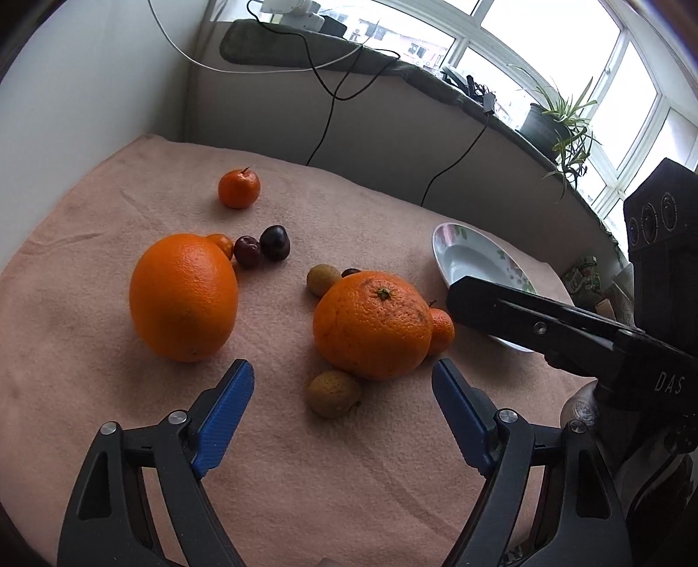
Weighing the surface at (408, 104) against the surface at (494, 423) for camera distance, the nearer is the surface at (494, 423).
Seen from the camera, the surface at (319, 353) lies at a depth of 16.9cm.
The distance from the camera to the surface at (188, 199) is 21.6cm.
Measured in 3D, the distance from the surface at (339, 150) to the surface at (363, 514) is 49.3cm.
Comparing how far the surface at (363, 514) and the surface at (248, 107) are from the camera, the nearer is the surface at (363, 514).
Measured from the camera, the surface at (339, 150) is 43.1cm away.
